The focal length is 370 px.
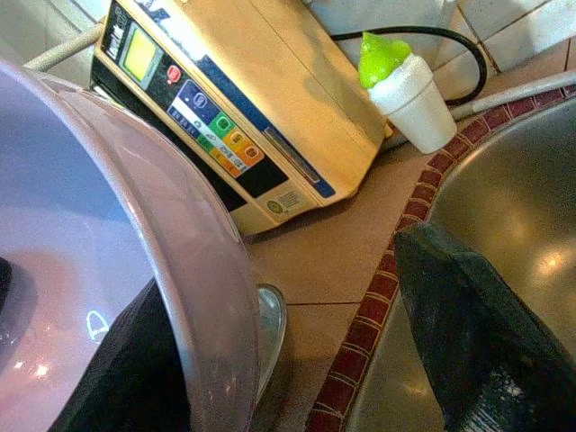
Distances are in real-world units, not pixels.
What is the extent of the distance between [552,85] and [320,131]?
0.573 feet

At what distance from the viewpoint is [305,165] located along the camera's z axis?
0.33 m

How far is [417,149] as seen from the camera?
0.35m

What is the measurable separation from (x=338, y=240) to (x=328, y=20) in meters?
0.24

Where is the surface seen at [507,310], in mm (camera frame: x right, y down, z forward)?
(38, 17, 62)

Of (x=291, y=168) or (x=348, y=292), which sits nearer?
(x=348, y=292)

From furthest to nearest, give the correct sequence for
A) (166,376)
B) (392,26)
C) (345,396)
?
(392,26), (345,396), (166,376)

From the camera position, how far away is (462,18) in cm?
32.7

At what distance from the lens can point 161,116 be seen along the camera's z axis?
1.252 ft

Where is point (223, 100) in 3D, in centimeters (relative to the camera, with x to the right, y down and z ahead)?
(-5.8, -10.0, 32.1)

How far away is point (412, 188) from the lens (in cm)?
30.6

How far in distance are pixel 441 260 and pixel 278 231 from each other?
384 mm

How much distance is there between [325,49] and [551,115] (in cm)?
21.1

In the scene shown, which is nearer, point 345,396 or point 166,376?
point 166,376

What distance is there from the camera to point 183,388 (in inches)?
2.54

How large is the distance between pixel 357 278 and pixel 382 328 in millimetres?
49

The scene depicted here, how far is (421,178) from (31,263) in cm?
27.4

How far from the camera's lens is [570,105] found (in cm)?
24.9

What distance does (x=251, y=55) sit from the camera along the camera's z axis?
304 mm

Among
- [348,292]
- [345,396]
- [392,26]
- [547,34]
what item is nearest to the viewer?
[345,396]

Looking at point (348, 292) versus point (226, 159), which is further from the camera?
point (226, 159)

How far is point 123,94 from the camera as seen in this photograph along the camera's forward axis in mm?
388

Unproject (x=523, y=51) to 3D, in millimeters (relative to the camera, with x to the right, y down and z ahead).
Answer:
(211, -144, 319)
